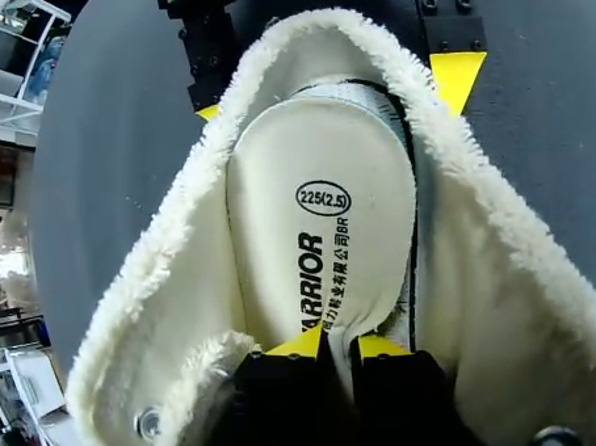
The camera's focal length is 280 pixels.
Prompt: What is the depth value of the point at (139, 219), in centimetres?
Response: 15.8

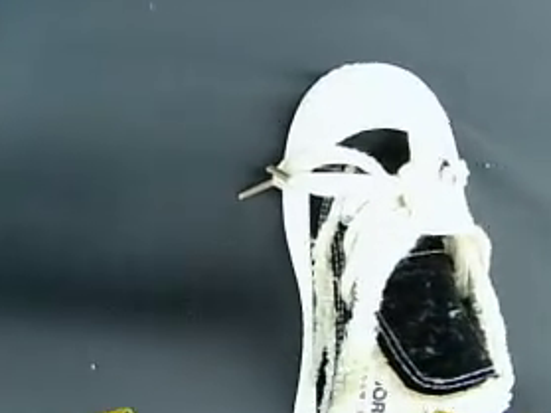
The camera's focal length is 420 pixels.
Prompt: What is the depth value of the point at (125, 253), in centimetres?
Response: 21.9

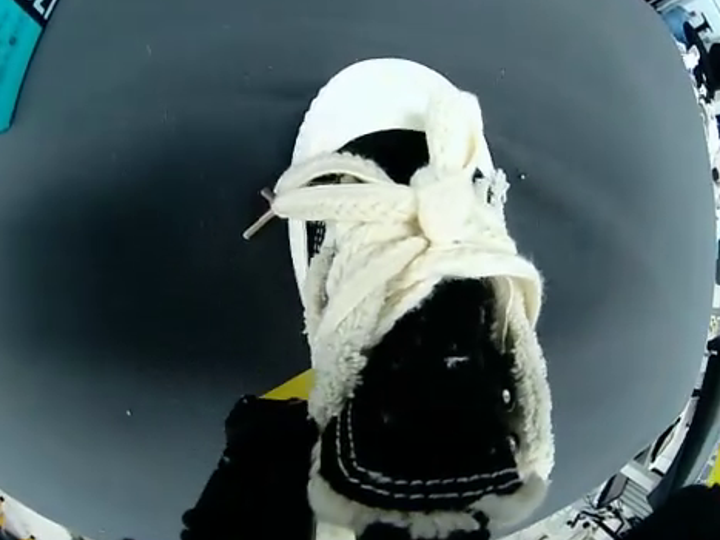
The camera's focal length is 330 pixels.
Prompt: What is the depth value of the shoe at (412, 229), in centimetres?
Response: 8.4

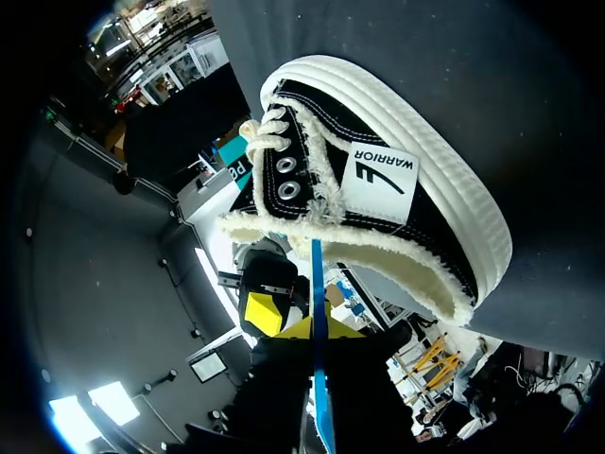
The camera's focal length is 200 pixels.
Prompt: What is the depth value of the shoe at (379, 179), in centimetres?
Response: 9.0

